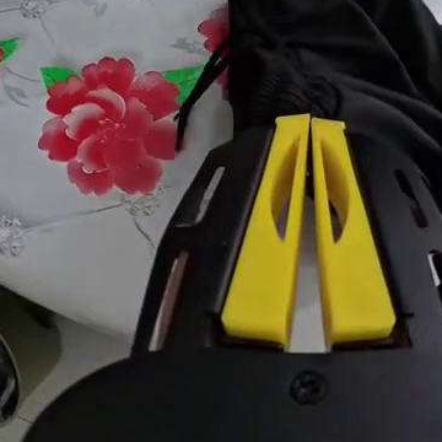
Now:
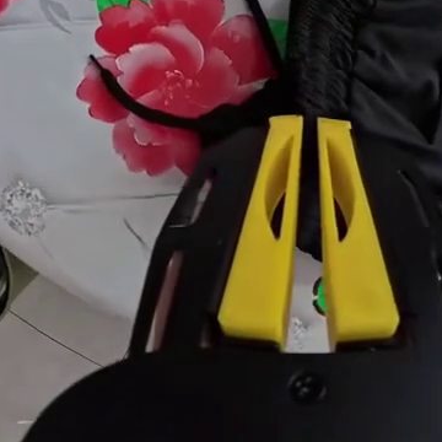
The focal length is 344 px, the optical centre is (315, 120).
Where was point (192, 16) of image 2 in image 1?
[112, 80]
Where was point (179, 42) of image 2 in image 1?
[106, 99]
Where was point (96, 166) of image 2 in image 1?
[58, 195]
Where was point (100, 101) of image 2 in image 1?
[55, 148]
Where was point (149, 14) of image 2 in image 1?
[82, 84]
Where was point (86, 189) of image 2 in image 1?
[52, 213]
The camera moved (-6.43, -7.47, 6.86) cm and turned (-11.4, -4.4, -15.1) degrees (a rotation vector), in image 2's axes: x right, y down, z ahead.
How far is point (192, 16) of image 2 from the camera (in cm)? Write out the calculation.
Match in image 1: (112, 80)
Lens distortion: too large to triangulate
Depth by eye ~ 23.9 cm
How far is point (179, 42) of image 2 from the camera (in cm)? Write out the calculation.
Match in image 1: (106, 99)
Lens distortion: too large to triangulate
Depth by eye ~ 23.4 cm
